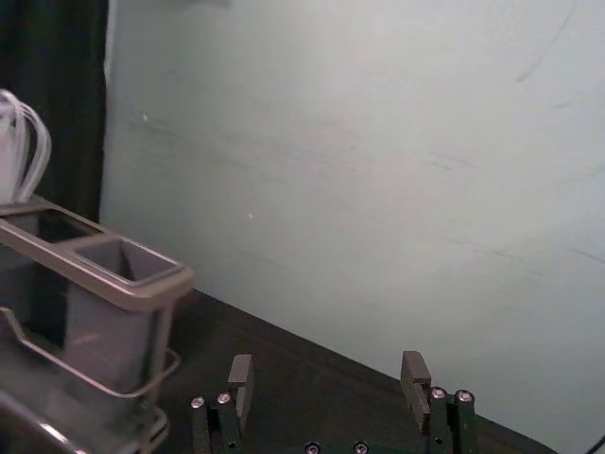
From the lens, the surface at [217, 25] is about 77.5 cm away.
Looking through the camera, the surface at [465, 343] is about 76.0 cm away.
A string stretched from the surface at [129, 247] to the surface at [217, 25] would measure 65.8 cm.
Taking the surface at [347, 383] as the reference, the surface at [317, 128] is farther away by 30.3 cm.
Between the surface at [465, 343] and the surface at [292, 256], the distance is 40.5 cm.
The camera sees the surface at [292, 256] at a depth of 84.0 cm.
